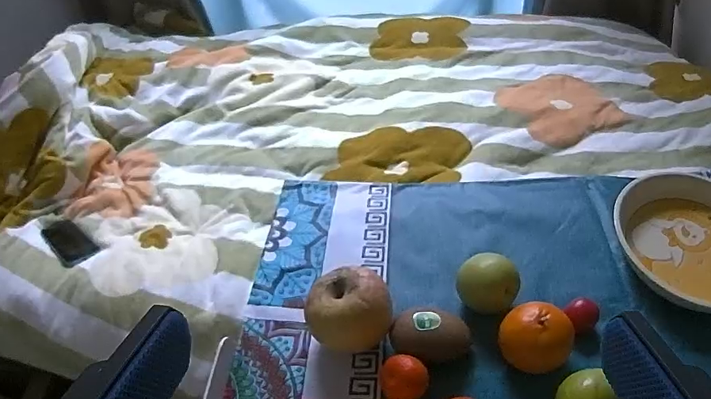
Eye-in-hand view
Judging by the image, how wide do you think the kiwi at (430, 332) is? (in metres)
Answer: I'd estimate 0.043 metres.
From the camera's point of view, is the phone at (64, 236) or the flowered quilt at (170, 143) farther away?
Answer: I think the flowered quilt.
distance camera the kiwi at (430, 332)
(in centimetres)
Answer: Roughly 36.5 centimetres from the viewpoint.
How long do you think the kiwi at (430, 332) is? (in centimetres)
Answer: around 6.4 centimetres
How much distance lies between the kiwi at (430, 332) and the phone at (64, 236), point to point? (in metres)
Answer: I'd say 0.769 metres.
